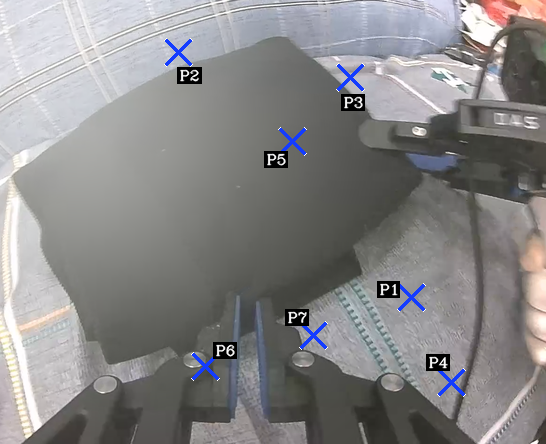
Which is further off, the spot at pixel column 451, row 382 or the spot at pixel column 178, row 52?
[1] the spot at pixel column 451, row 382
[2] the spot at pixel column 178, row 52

2

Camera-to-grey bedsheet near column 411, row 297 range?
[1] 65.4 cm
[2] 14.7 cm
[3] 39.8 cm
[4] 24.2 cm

2

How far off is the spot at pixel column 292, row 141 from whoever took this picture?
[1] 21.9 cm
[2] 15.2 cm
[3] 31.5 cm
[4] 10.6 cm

2

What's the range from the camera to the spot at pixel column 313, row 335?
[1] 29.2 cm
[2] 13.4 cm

2

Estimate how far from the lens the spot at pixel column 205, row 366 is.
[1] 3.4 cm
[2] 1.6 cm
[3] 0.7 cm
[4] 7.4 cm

4

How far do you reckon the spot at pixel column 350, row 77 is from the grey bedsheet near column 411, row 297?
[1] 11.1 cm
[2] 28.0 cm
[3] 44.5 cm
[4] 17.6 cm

2

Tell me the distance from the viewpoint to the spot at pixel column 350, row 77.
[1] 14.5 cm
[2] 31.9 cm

2

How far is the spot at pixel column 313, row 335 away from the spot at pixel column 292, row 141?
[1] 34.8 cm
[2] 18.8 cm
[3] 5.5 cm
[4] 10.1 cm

4

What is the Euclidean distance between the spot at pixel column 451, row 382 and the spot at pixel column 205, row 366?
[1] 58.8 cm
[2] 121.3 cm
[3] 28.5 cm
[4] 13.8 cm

4

